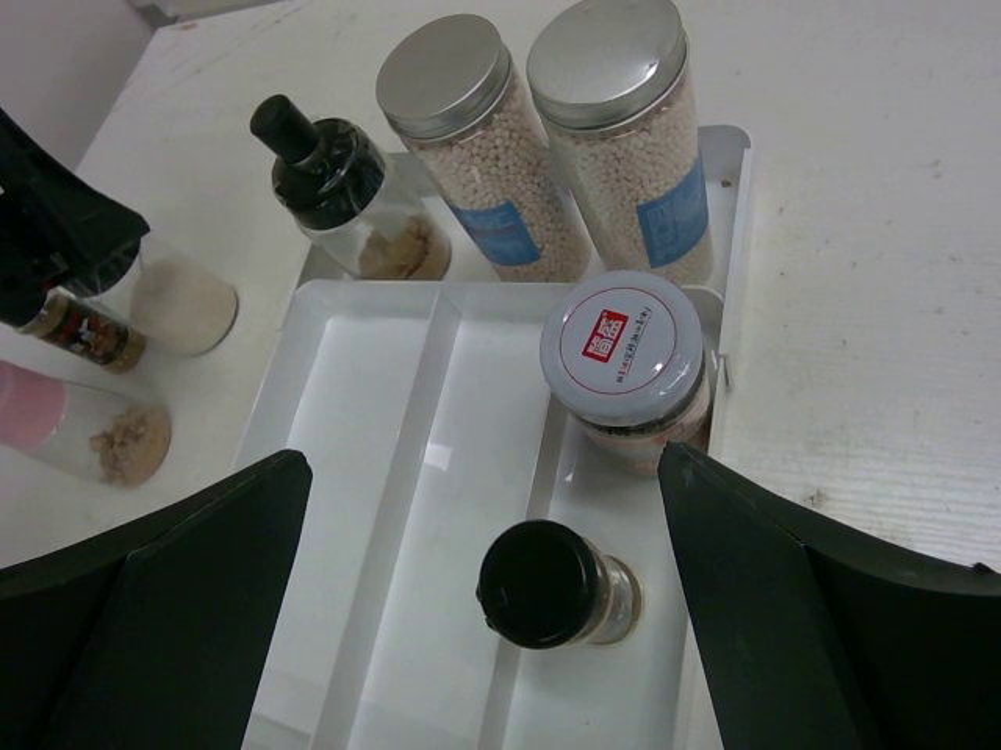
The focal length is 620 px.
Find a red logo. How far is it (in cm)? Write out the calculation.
Position in the image: (610, 327)
Edges: (593, 358), (616, 313)
Apparent size = sqrt((616 - 593)^2 + (358 - 313)^2) = 51 px
Real size ≈ 2.0 cm
Distance from the camera = focal length * real size / apparent size = 620 * 2.0 / 51 = 24.3 cm
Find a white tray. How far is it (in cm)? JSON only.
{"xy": [409, 389], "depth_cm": 34.8}
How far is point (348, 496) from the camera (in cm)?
36.4
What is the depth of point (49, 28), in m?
0.672
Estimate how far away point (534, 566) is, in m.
0.202
